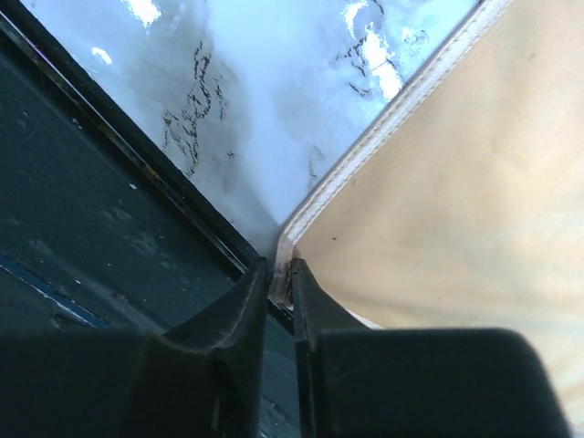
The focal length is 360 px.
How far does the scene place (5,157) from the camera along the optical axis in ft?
0.366

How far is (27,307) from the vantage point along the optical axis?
0.143 metres

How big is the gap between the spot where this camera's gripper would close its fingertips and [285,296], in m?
0.016

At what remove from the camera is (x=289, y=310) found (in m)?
0.169

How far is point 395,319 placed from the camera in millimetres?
178

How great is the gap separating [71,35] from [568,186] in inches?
7.26

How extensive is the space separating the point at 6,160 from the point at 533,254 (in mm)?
211

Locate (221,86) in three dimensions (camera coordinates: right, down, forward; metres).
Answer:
(-0.022, -0.041, 0.109)

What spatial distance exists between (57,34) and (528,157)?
161 millimetres

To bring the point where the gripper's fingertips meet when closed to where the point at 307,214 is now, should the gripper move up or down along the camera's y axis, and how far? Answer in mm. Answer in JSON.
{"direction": "up", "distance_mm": 22}

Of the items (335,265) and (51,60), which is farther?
(335,265)

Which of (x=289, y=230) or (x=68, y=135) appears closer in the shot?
(x=68, y=135)

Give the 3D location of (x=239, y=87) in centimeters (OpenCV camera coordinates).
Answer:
(-1.7, -4.1, 11.0)

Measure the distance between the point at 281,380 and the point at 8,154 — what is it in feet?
0.523

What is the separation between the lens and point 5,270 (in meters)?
0.134

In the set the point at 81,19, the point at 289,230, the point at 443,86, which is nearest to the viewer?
the point at 81,19

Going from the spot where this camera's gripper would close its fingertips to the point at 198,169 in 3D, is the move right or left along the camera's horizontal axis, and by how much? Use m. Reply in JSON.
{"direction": "left", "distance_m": 0.027}

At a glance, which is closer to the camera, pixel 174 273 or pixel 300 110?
pixel 300 110

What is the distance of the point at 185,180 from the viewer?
4.91 inches

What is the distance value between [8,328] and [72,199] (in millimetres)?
72

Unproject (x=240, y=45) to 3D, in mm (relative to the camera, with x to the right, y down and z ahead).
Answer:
(-16, -51, 103)

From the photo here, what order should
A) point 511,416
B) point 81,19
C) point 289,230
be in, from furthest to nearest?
point 289,230 → point 81,19 → point 511,416

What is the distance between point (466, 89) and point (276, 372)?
159 mm

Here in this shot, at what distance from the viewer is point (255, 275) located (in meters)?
0.124

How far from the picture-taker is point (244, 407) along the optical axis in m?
0.081

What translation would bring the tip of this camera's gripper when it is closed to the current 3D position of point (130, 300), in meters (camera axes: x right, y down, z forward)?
(-0.063, 0.014, 0.001)

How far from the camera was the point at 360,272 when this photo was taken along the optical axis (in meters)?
0.158
